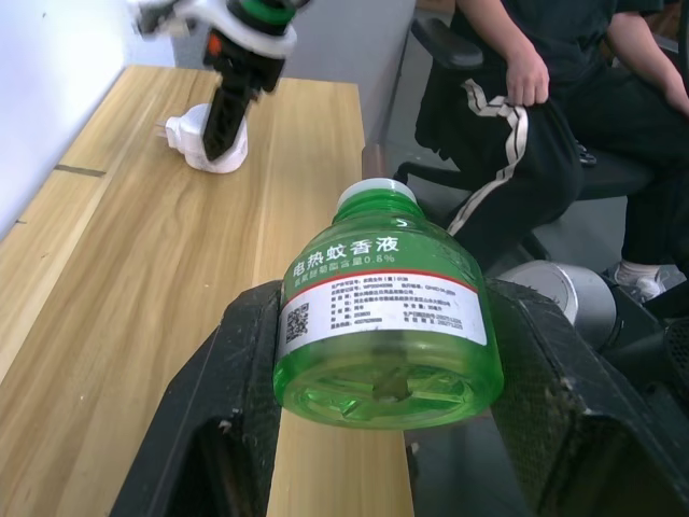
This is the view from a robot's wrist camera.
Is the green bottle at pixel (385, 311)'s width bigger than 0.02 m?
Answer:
yes
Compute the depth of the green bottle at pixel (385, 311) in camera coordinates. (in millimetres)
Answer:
66 mm
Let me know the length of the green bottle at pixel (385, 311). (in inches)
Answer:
2.3 in
